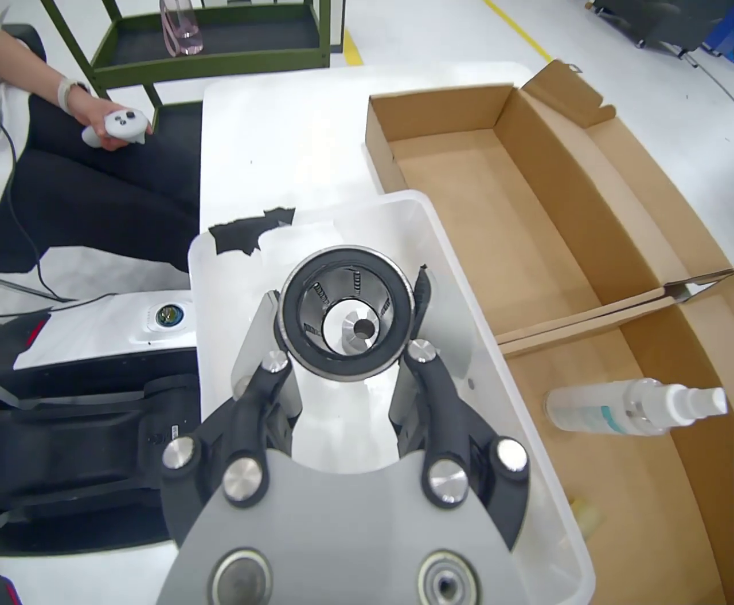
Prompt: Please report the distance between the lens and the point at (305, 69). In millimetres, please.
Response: 766 millimetres.

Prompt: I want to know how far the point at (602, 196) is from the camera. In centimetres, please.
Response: 28.0 centimetres.

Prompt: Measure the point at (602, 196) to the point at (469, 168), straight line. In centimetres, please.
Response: 16.1 centimetres.

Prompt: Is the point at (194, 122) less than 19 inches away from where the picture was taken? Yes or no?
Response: No.

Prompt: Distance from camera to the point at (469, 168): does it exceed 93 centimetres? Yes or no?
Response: No.

